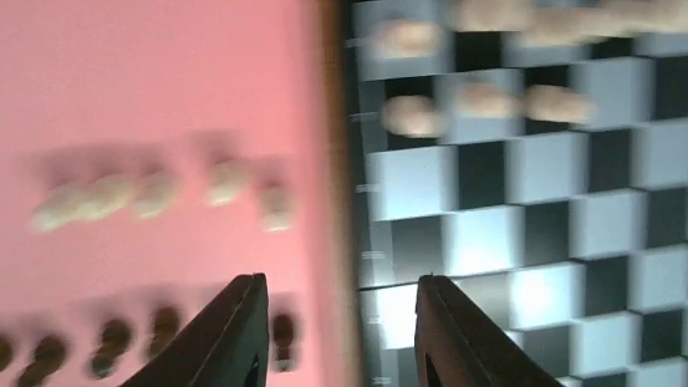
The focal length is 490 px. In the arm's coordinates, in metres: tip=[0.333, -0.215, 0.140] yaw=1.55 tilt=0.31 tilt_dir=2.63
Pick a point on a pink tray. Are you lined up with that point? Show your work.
Pink tray: at (108, 55)
Where the gripper would land: (302, 161)
Error right in the picture ≈ -0.081 m
Error up in the picture ≈ 0.047 m
Picture right, in the arm's axes = (cos(yaw), sin(yaw)) = (cos(1.55), sin(1.55)) = (0.021, 1.000)
Picture up, in the arm's axes = (-sin(yaw), cos(yaw)) = (-1.000, 0.021)
Move = error right × picture right + error up × picture up = -0.081 × (0.021, 1.000) + 0.047 × (-1.000, 0.021) = (-0.049, -0.080) m
Target = tip + move = (0.333, -0.215) + (-0.049, -0.080) = (0.284, -0.295) m
Length of the move = √((-0.049)² + (-0.080)²) = 0.094 m
Lined up (within 0.02 m)? 0.094 ≥ 0.02, so no
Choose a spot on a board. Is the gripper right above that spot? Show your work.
Board: at (591, 235)
Where the gripper would land: (302, 161)
Error right in the picture ≈ 0.136 m
Error up in the picture ≈ -0.039 m
Picture right, in the arm's axes = (cos(yaw), sin(yaw)) = (cos(1.55), sin(1.55)) = (0.021, 1.000)
Picture up, in the arm's axes = (-sin(yaw), cos(yaw)) = (-1.000, 0.021)
Move = error right × picture right + error up × picture up = 0.136 × (0.021, 1.000) + (-0.039) × (-1.000, 0.021) = (0.042, 0.135) m
Target = tip + move = (0.333, -0.215) + (0.042, 0.135) = (0.375, -0.080) m
Length of the move = √(0.042² + 0.135²) = 0.141 m
Lined up (within 0.02 m)? 0.141 ≥ 0.02, so no
